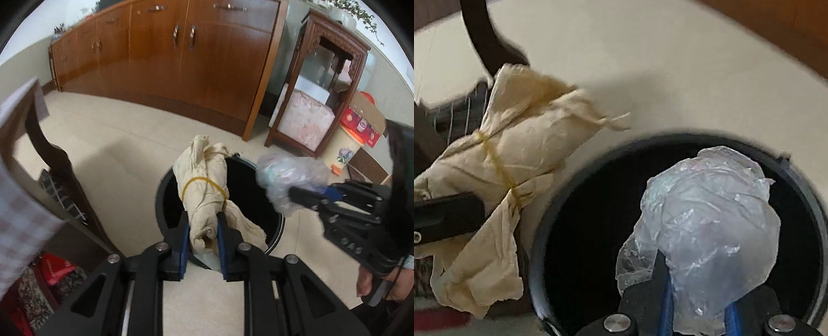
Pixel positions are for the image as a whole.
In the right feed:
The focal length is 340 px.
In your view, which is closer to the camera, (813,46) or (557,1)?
(813,46)

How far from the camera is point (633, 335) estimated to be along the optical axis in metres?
0.073

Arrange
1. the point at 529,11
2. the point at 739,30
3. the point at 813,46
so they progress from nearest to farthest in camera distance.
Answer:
the point at 813,46 < the point at 739,30 < the point at 529,11

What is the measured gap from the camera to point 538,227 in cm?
28.7

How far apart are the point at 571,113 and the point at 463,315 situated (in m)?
0.376

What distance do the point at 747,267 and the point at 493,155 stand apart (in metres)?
0.115

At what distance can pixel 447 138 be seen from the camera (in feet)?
2.031

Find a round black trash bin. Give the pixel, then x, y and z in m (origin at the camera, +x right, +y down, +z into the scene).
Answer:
(826,230), at (0.156, 0.050, 0.226)

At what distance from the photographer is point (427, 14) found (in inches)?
22.94

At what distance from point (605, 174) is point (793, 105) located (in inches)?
21.21

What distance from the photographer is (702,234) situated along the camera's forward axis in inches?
3.73

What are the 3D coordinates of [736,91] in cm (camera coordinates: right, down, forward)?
(25.9, -17.7, 73.5)

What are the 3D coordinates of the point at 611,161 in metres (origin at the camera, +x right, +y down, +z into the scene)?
(-0.009, -0.006, 0.325)

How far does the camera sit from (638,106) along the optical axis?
2.489 feet

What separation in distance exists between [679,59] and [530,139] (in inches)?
30.80

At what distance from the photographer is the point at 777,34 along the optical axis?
0.787m

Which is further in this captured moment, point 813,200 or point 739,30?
point 739,30

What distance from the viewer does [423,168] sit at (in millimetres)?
309
